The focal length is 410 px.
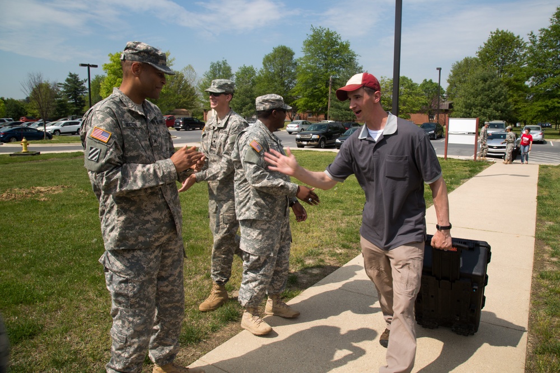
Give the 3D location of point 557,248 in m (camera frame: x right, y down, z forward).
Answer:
(3.86, 0.86, 5.71)

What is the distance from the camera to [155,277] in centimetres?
251

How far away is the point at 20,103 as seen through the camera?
246 feet

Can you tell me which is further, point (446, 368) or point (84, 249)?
point (84, 249)

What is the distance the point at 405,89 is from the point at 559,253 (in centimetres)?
7397

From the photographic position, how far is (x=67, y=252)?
17.8 ft

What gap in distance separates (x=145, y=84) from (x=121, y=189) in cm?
67

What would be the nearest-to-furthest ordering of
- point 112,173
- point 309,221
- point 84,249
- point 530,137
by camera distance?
point 112,173 < point 84,249 < point 309,221 < point 530,137

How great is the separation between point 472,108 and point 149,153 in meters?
55.9

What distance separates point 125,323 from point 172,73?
1.51 metres

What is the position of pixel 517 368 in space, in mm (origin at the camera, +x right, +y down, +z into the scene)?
(1728, 1323, 2982)

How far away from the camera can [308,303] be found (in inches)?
161

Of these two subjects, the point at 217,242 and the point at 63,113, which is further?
the point at 63,113

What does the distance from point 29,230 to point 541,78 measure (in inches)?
2232

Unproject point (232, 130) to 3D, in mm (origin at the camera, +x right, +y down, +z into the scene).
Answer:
(-469, -554, 4020)

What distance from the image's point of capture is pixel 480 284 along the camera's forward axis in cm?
313

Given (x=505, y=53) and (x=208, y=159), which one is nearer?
(x=208, y=159)

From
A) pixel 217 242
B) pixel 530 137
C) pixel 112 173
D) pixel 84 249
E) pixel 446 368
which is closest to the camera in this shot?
pixel 112 173

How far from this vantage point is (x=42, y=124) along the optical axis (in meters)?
43.8

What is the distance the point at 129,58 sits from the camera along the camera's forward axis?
2369 mm

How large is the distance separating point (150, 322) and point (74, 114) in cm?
7639

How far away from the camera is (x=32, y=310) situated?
381 centimetres

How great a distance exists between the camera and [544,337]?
340 cm
